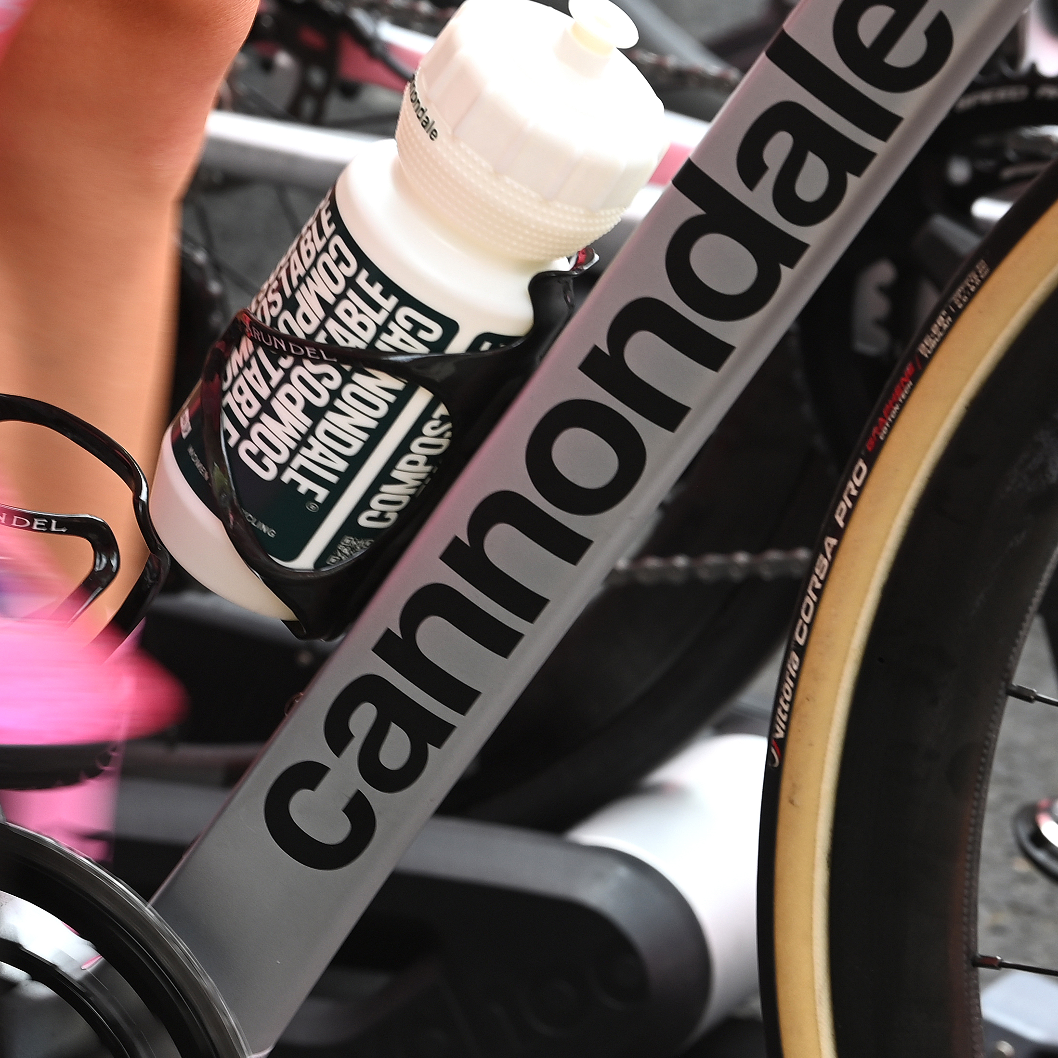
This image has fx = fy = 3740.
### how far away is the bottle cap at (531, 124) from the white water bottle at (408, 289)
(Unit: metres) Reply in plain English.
A straight line from the white water bottle at (408, 289) to the bottle cap at (531, 124) would be 0.07 m long.

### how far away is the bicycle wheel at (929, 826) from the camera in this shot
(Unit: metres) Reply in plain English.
The camera is separated from the bicycle wheel at (929, 826) by 1.21 m.

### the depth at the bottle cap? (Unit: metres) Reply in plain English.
In this image, the depth of the bottle cap is roughly 1.17 m.

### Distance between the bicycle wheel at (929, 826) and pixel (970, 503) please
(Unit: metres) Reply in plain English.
Measured in 3D, the distance from the bicycle wheel at (929, 826) to pixel (970, 503) is 0.11 m.

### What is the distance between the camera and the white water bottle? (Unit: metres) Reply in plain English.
Along the camera's viewing axis, the white water bottle is 1.20 m out.

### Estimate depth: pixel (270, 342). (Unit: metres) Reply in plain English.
Pixel (270, 342) sits 1.23 m from the camera.

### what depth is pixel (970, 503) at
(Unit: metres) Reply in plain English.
Pixel (970, 503) is at a depth of 1.18 m.

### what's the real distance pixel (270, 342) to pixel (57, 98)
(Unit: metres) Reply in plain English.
The vector from pixel (270, 342) to pixel (57, 98) has a length of 0.14 m.

